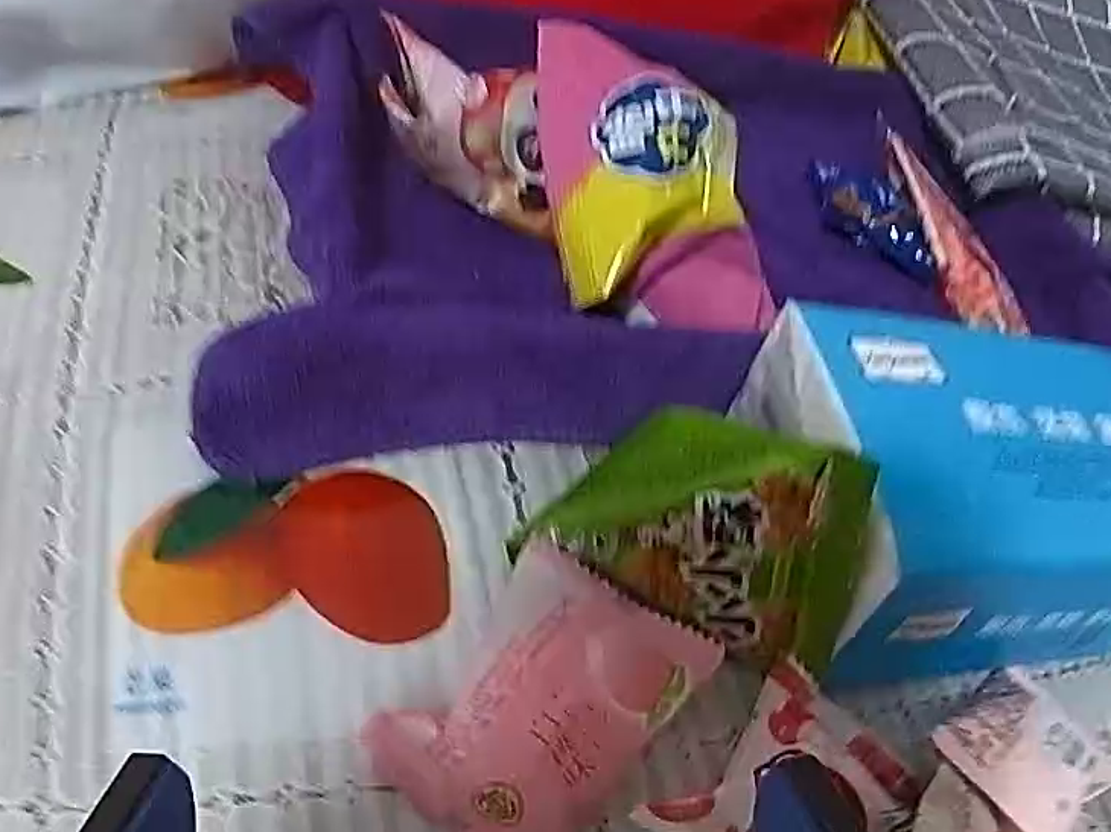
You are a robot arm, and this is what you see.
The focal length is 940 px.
**Along its longest axis, how long is the green packet? [millimetres] Answer in JSON.**
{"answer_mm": 72}

**In terms of distance to the camera, which is greater: the grey checked cloth or the purple towel? Answer in JSON.**
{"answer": "grey checked cloth"}

**Is the breadth of the green packet smaller than 60 mm? Answer in JSON.**
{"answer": true}

